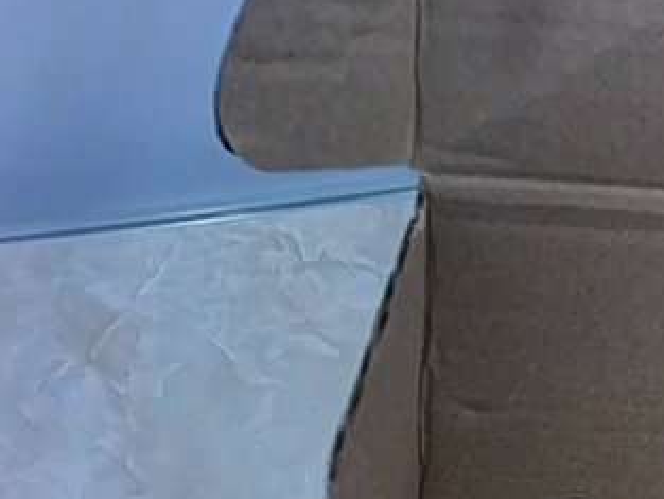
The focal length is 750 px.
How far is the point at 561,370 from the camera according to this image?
4.40 inches

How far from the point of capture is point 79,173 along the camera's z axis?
393mm

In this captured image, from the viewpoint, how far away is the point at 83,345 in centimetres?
28.6

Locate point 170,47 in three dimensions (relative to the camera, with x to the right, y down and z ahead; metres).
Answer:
(-0.082, -0.098, 0.359)

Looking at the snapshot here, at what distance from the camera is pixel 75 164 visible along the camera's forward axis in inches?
15.41

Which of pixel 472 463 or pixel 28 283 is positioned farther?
pixel 28 283

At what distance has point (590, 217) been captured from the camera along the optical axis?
0.326 feet

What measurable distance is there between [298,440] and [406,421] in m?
0.136

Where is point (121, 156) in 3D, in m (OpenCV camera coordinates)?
(-0.113, -0.048, 0.391)

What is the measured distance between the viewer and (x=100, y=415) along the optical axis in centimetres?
25.8

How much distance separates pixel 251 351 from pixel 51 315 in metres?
0.092

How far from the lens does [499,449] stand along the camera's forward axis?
0.122 metres

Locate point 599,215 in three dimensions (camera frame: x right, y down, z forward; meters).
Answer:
(0.037, -0.004, 0.099)

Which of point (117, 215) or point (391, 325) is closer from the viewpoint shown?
point (391, 325)

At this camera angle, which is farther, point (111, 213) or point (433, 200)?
point (111, 213)

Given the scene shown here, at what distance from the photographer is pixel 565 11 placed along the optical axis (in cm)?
8.9

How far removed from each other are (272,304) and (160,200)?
102 millimetres

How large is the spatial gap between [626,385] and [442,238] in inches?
1.51

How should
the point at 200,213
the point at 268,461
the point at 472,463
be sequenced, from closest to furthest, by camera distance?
the point at 472,463 < the point at 268,461 < the point at 200,213

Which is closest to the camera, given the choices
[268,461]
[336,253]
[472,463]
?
[472,463]

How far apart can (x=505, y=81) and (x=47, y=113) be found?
1.088 feet

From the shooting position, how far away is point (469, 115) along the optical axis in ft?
0.322

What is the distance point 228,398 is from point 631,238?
187 mm
